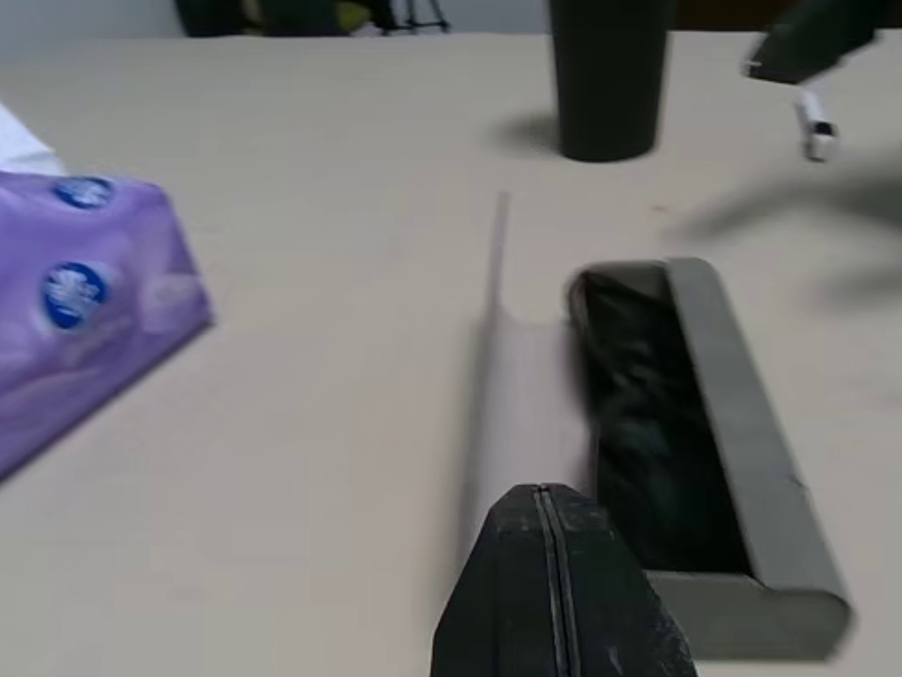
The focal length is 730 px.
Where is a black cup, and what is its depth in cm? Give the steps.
Position in the image: (610, 24)
Edge pixels: (557, 71), (662, 71)
Size in the image = 662 - 557 = 105 px
True size ~ 5.8 cm
Depth = focal length * true size / size in the image = 730 * 5.8 / 105 = 40.3 cm
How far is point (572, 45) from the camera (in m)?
0.39
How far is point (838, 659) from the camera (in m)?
0.16
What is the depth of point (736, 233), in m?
0.33
